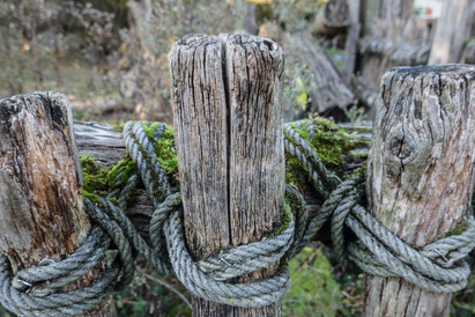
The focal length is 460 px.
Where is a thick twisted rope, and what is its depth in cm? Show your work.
Location: (384, 243)
Endpoints: (284, 134), (465, 285)
Span in the image = √((465 − 284)² + (285 − 134)²) = 236 px
Physical span ≈ 24.9 cm
Distance from the camera = focal length × physical span ÷ span in the image = 460 × 24.9 ÷ 236 = 48.5 cm
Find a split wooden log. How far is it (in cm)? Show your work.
Location: (321, 73)
Endpoints: (294, 34), (341, 108)
Span in the image = √((341 − 294)² + (108 − 34)²) = 88 px
Physical span ≈ 28.9 cm
Distance from the camera = focal length × physical span ÷ span in the image = 460 × 28.9 ÷ 88 = 151.1 cm
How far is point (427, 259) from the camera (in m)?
0.480
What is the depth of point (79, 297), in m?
0.475
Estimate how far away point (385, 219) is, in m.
0.496
